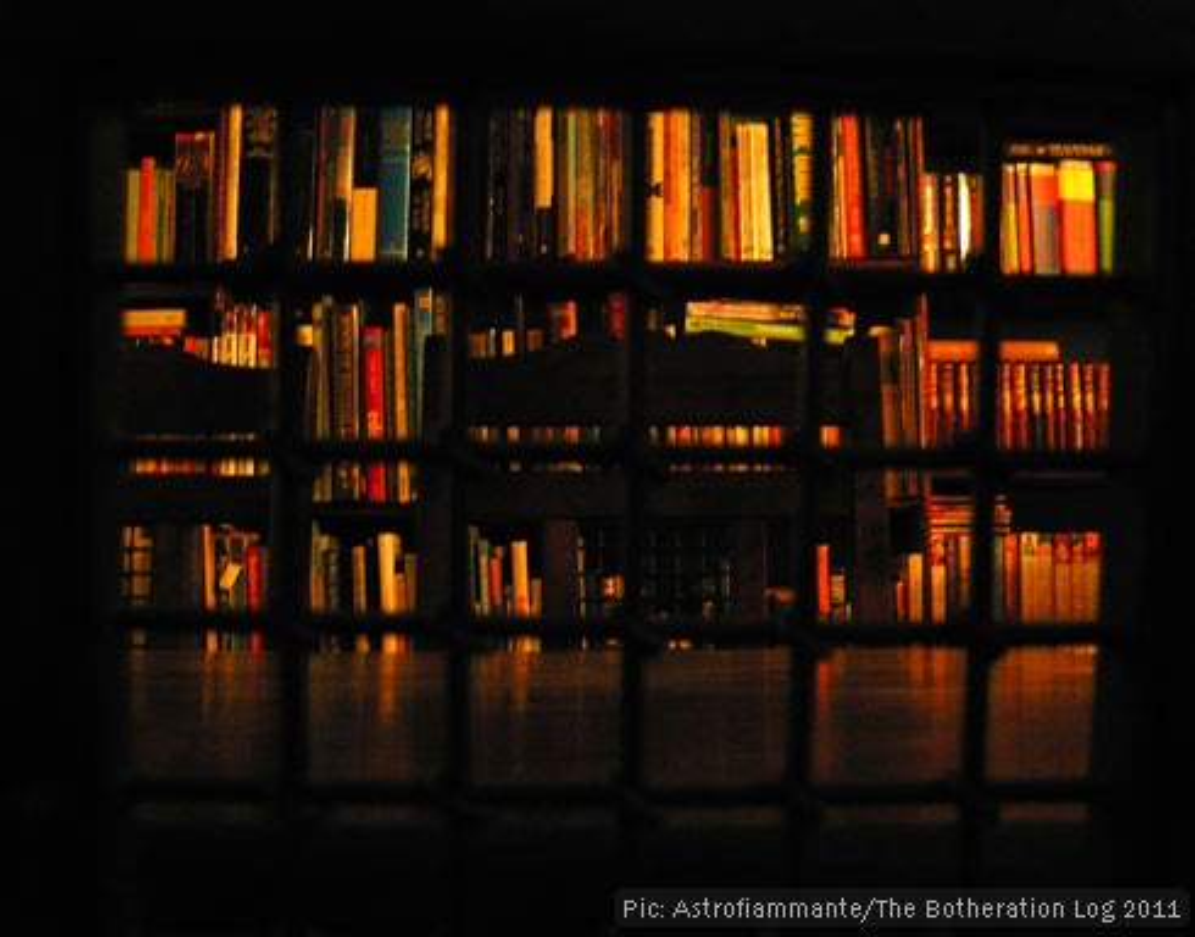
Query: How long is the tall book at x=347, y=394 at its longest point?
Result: 1 foot.
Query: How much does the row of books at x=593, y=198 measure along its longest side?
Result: 5 feet.
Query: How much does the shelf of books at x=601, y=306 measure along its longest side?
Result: 4 feet.
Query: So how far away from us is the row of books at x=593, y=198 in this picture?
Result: 8 feet.
